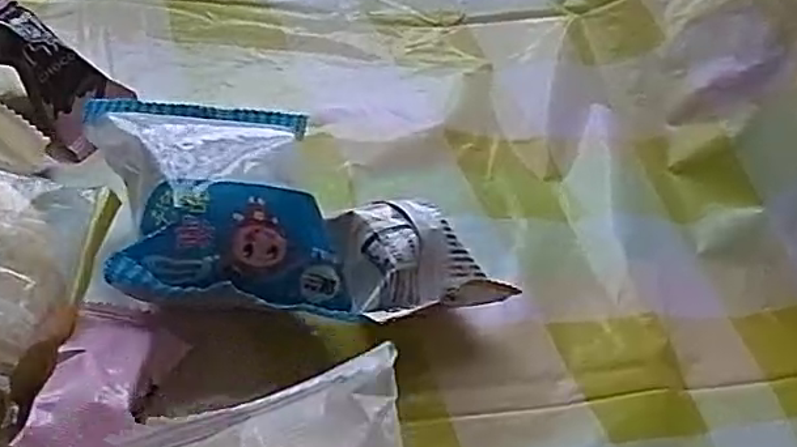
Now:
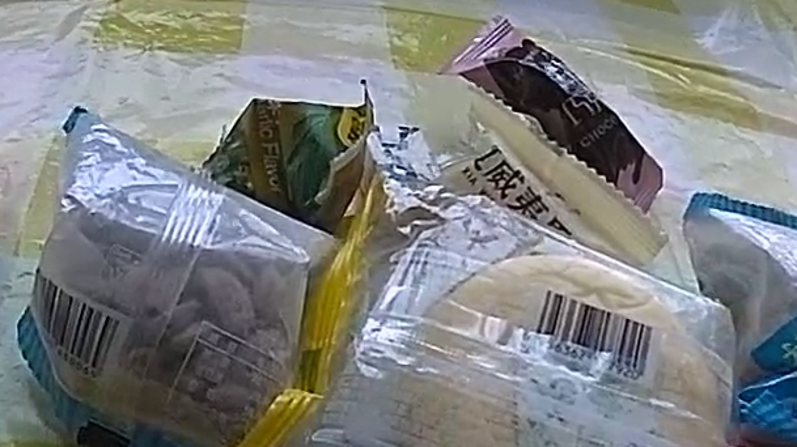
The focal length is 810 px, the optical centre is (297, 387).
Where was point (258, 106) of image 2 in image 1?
out of view
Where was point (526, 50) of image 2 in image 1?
[6, 10]
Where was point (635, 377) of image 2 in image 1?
out of view
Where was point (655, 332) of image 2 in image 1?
out of view
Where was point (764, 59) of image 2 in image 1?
out of view
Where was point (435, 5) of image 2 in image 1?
out of view
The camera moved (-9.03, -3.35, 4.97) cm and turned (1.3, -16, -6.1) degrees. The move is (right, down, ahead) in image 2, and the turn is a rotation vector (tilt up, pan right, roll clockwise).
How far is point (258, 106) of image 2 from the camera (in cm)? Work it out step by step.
In image 1: out of view, so can't triangulate
Estimated depth ≈ 20.8 cm
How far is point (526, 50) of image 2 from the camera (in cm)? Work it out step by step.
In image 1: (6, 10)
Lens distortion: too large to triangulate
Estimated depth ≈ 24.0 cm
